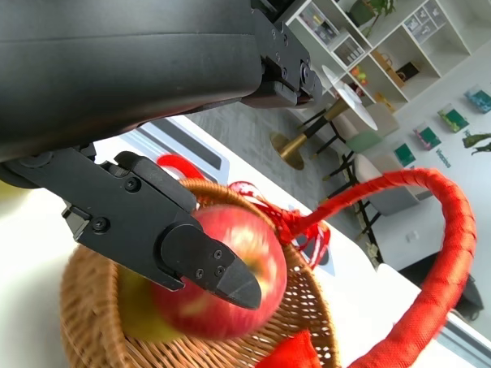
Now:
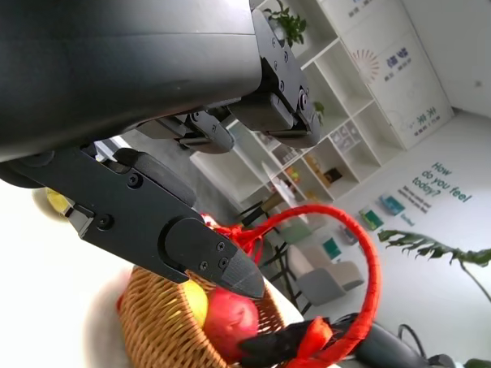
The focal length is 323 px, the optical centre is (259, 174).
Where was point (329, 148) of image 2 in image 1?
[402, 39]
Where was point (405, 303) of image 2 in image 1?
[490, 211]
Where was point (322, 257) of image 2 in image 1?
[394, 165]
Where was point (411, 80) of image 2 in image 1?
out of view
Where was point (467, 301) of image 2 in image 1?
out of view
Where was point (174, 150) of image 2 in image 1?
hidden
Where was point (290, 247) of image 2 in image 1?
[358, 156]
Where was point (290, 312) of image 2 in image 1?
[351, 254]
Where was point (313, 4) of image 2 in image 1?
out of view
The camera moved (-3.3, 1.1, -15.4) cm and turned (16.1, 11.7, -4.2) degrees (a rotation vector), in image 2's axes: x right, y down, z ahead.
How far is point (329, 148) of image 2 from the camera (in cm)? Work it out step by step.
In image 1: (402, 39)
Lens distortion: small
Corrected for the turn = (402, 39) rotated by (-16.1, -11.7, 4.2) degrees = (327, 149)
Disparity in x = 327 - 329 = -2 px, too small to triangulate
Depth ≈ 418.1 cm
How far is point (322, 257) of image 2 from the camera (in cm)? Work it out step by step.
In image 1: (394, 165)
Lens distortion: small
Corrected for the turn = (394, 165) rotated by (-16.1, -11.7, 4.2) degrees = (322, 263)
Disparity in y = 263 - 257 = 6 px, too small to triangulate
Depth ≈ 323.9 cm
